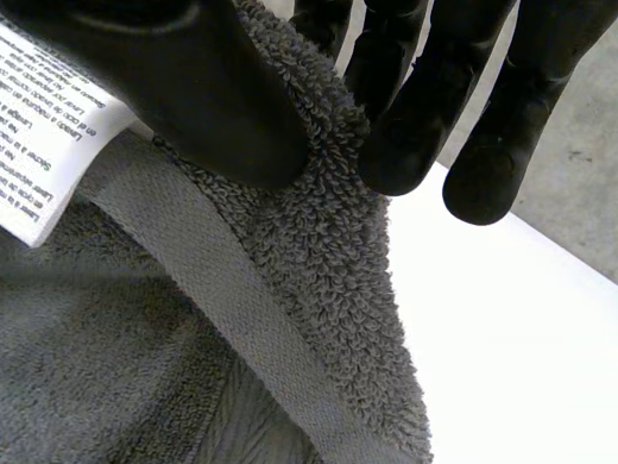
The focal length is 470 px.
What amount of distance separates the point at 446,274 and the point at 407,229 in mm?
60

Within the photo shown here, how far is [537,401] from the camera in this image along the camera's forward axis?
0.331 meters

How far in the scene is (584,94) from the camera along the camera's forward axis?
0.533 metres

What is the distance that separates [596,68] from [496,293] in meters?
0.307

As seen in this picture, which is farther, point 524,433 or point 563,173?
point 563,173

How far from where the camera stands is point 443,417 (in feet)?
0.913

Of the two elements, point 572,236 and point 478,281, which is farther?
point 572,236

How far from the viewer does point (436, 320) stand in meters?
0.350

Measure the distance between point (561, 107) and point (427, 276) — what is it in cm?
32.0

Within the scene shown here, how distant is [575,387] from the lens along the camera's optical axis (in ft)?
1.203

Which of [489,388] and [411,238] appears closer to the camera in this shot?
[489,388]

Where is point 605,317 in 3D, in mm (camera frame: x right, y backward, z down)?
(323, -493, 93)

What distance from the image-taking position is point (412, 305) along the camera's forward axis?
35.2cm

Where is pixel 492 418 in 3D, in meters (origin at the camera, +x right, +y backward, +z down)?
(0.118, -0.296, 0.120)

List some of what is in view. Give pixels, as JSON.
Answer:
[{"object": "white label", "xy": [21, 121]}]

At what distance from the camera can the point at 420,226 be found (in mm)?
466

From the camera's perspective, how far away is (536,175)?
1.937 ft

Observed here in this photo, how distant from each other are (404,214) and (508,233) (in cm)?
16.9
